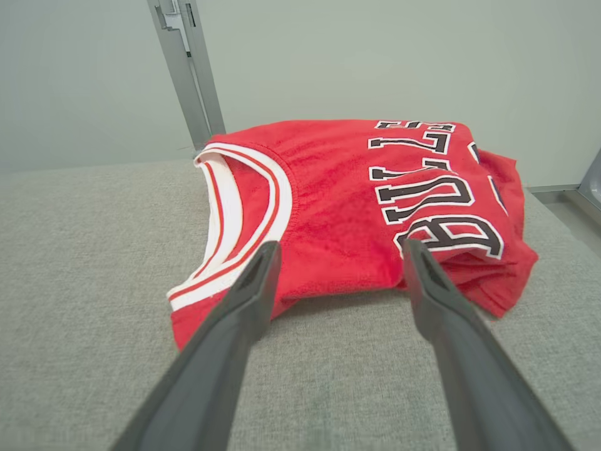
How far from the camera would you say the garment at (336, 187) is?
around 8.3 in

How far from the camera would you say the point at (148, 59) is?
around 22.2 in

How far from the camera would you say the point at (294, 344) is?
around 7.0 in

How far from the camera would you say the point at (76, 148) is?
around 25.7 in

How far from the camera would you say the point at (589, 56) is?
around 21.1 in

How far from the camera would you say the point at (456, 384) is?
around 2.5 in

